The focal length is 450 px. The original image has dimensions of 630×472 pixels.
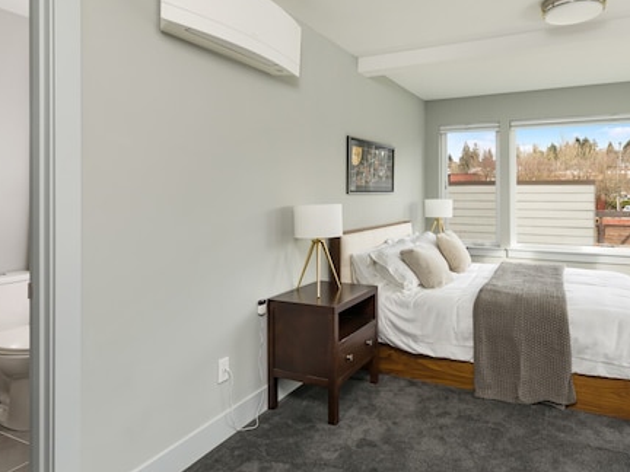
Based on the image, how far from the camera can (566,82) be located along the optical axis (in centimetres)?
457

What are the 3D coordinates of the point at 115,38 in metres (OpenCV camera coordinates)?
(-0.81, -0.82, 1.90)

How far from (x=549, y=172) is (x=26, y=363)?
202 inches

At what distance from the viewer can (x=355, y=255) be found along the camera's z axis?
3.51 metres

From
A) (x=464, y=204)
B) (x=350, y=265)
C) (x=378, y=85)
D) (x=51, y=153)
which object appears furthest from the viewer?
(x=464, y=204)

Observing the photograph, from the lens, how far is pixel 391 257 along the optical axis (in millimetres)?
3403

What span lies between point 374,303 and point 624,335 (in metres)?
1.53

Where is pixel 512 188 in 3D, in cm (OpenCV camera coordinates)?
(238, -57, 523)

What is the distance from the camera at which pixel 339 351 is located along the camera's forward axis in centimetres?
264

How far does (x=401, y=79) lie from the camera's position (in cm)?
451

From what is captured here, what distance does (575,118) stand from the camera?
15.7 feet

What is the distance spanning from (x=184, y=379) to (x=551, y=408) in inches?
84.0

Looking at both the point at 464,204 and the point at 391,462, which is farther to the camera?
the point at 464,204

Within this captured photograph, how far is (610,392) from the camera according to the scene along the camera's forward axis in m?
2.55

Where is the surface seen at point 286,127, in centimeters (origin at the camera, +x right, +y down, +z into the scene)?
(-18, -72, 298)

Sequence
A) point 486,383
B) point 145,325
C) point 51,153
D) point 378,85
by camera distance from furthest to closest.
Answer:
point 378,85 → point 486,383 → point 145,325 → point 51,153

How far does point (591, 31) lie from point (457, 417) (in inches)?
109

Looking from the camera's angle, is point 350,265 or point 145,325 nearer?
point 145,325

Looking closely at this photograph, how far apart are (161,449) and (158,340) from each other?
1.65 feet

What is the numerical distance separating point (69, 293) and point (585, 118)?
5.13 metres

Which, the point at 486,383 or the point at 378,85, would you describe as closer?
the point at 486,383

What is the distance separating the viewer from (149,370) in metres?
2.13

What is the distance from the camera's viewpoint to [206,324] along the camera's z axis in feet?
7.96
